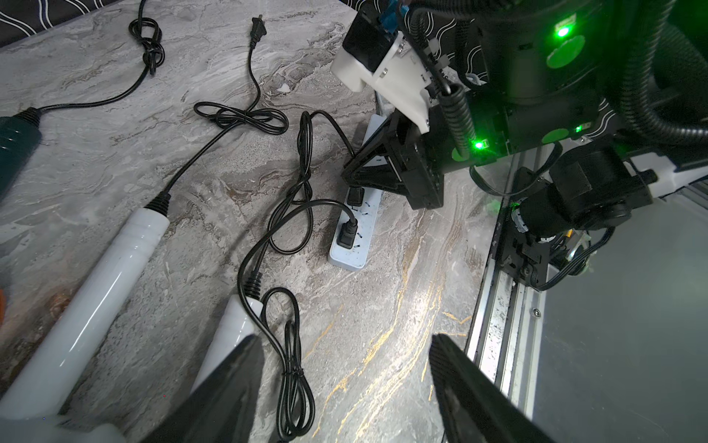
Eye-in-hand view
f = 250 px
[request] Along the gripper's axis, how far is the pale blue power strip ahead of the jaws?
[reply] 169 millimetres.
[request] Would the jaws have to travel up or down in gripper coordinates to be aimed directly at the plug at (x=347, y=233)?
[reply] Down.
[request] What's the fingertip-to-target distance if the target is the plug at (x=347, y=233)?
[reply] 200 millimetres.
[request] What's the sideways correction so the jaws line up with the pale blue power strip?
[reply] Right 2 millimetres.
